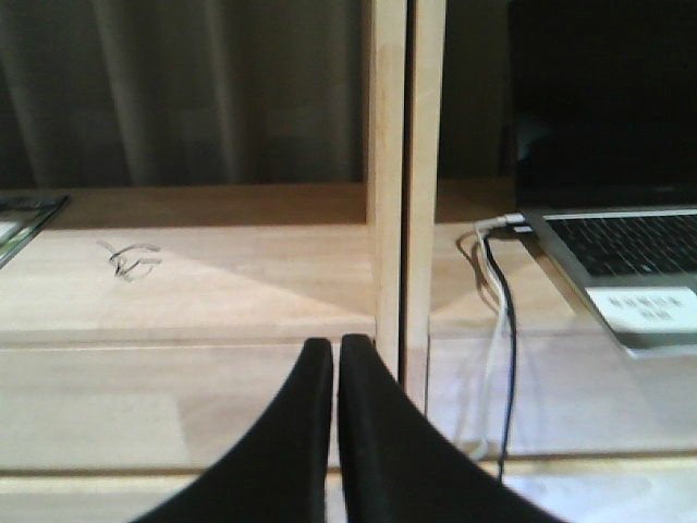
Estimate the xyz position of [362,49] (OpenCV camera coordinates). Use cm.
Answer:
(3.0, -21.9, 62.8)

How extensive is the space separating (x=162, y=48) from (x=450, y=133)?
384 millimetres

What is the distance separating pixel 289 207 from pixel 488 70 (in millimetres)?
304

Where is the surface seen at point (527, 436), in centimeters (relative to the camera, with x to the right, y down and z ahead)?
(16.7, 17.2, 47.2)

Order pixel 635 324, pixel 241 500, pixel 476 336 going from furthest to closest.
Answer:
pixel 476 336
pixel 635 324
pixel 241 500

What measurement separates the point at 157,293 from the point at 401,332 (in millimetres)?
208

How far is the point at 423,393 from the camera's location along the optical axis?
17.75 inches

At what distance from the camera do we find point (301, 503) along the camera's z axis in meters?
0.061

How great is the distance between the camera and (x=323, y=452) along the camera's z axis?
0.251 feet

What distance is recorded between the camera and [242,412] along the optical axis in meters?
0.455

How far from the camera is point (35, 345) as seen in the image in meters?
0.427

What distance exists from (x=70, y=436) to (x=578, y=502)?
0.463 metres

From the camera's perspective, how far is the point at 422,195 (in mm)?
373

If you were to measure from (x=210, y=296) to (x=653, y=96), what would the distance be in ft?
1.605

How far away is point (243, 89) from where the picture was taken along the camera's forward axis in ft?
2.298

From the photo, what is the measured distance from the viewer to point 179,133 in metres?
0.725

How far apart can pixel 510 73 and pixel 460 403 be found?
0.338m

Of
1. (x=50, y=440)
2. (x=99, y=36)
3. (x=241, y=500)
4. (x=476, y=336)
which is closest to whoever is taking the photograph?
(x=241, y=500)

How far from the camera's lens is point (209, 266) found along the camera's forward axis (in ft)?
1.634

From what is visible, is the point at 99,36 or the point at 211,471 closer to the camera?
the point at 211,471

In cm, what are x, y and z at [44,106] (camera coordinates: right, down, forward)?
(-38.2, -17.3, 71.2)

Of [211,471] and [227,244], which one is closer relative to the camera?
[211,471]

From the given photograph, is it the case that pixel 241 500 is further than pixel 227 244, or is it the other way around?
pixel 227 244
